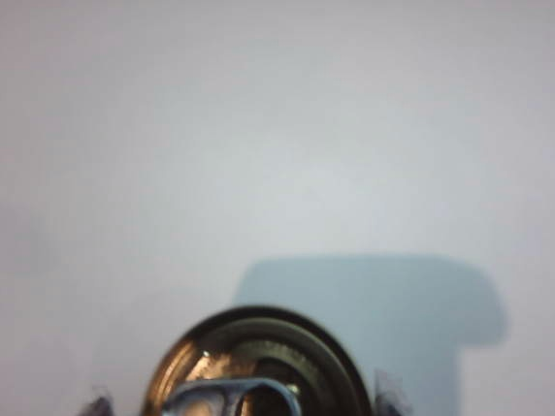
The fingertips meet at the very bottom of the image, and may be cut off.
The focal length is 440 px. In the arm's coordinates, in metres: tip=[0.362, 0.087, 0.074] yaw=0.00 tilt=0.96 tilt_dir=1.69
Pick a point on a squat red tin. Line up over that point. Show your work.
Squat red tin: pixel (257, 392)
Going straight down, the gripper lands at: (250, 403)
Error right in the image ≈ 0.002 m
Error up in the image ≈ 0.002 m
Image right, in the arm's axes = (cos(yaw), sin(yaw)) = (cos(0.00), sin(0.00)) = (1.000, 0.000)
Image up, in the arm's axes = (-sin(yaw), cos(yaw)) = (0.000, 1.000)
Move = error right · image right + error up · image up = 0.002 · (1.000, 0.000) + 0.002 · (0.000, 1.000) = (0.002, 0.002) m
New position = tip + move = (0.362, 0.087) + (0.002, 0.002) = (0.364, 0.089) m
Length of the move = √(0.002² + 0.002²) = 0.003 m
Already lined up (within 0.02 m)? 0.003 < 0.02, so yes
